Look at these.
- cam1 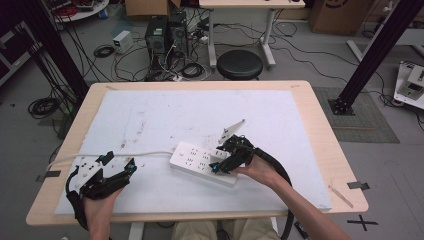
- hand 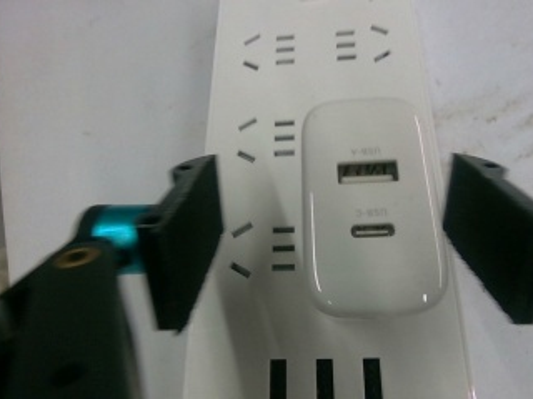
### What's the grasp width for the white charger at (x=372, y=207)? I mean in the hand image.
43 millimetres

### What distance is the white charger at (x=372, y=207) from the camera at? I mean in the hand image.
123 millimetres

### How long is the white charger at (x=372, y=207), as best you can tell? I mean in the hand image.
78 millimetres

